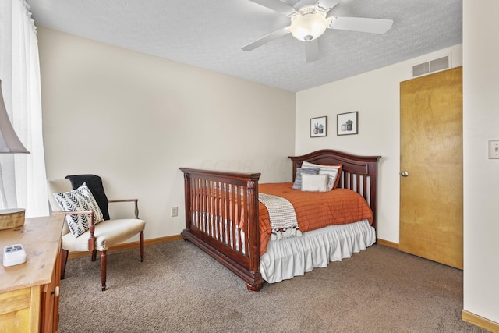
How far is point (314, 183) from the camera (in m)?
3.105
